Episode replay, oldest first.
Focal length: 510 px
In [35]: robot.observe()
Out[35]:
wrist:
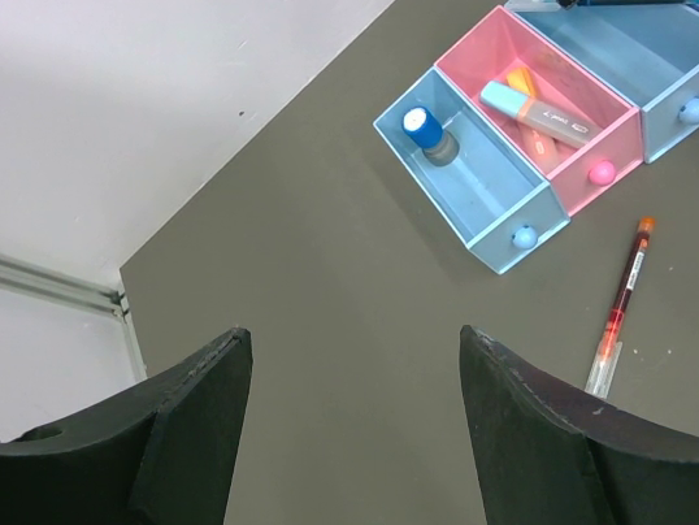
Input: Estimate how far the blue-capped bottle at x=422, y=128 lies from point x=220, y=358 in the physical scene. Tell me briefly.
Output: 37.3 centimetres or so.
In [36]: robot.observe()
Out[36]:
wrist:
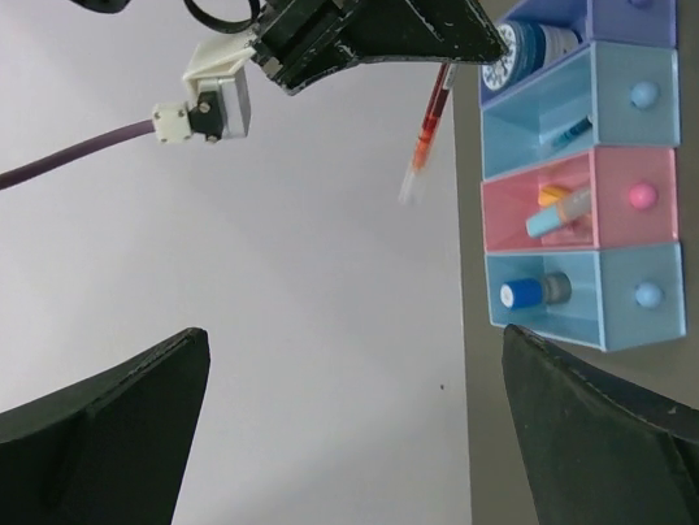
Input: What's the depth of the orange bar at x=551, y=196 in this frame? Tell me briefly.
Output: Somewhere near 50.1 centimetres.
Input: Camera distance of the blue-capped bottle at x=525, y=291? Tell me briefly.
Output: Looks like 49.3 centimetres.
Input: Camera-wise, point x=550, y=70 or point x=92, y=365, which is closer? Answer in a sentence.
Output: The nearer one is point x=550, y=70.
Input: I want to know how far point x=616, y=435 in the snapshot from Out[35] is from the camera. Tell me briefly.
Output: 7.1 centimetres from the camera.
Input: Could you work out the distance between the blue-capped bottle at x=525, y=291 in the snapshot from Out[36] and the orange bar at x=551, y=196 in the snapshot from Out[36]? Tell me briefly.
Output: Looks like 9.8 centimetres.
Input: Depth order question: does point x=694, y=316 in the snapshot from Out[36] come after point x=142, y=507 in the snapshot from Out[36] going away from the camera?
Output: Yes
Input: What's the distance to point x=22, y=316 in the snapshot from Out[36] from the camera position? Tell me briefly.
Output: About 58.9 centimetres.
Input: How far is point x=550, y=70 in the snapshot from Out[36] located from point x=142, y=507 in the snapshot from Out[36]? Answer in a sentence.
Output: My estimate is 43.2 centimetres.
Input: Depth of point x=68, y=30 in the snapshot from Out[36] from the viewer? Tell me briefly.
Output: Maybe 60.4 centimetres.
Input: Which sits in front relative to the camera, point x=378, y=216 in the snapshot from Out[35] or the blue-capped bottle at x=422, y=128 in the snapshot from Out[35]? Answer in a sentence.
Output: The closer one is the blue-capped bottle at x=422, y=128 in the snapshot from Out[35].
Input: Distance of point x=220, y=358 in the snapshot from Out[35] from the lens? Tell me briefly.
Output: 11.9 centimetres or so.
